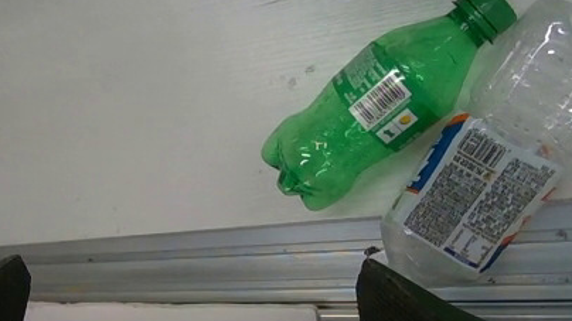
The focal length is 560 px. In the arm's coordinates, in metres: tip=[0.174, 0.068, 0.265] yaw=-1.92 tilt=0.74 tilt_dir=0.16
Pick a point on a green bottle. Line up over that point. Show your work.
Green bottle: pixel (385, 103)
Where the gripper would land: (341, 153)
Error right in the image: about 0.024 m
Error up in the image: about 0.031 m
Image right, in the arm's axes = (cos(yaw), sin(yaw)) = (cos(-1.92), sin(-1.92)) = (-0.342, -0.940)
Image up, in the arm's axes = (-sin(yaw), cos(yaw)) = (0.940, -0.342)
Move = error right * image right + error up * image up = 0.024 * (-0.342, -0.940) + 0.031 * (0.940, -0.342) = (0.021, -0.033) m
Goal = tip + move = (0.174, 0.068) + (0.021, -0.033) = (0.195, 0.035) m
Distance to move = sqrt(0.021^2 + (-0.033)^2) = 0.039 m
Lined up before moving (within 0.02 m)? 0.039 >= 0.02, so no
